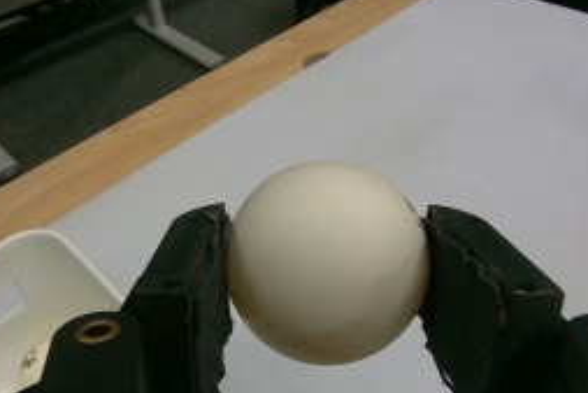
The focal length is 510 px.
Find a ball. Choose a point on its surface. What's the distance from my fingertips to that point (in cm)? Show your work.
Where the fingertips would meet: pixel (325, 259), depth: about 11.2 cm
Ball: pixel (328, 252), depth: about 9.0 cm
Ahead = object depth - fingertip depth = 9.0 - 11.2 = -2.2 cm
Right of the fingertips: about -0.1 cm
Down from the fingertips: about -0.3 cm
Straight-line distance = sqrt(ahead^2 + right^2 + down^2) = sqrt((-2.2)^2 + (-0.1)^2 + (-0.3)^2) = 2.2 cm
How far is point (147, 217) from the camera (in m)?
0.382
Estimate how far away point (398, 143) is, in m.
0.434
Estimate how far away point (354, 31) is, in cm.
60.7
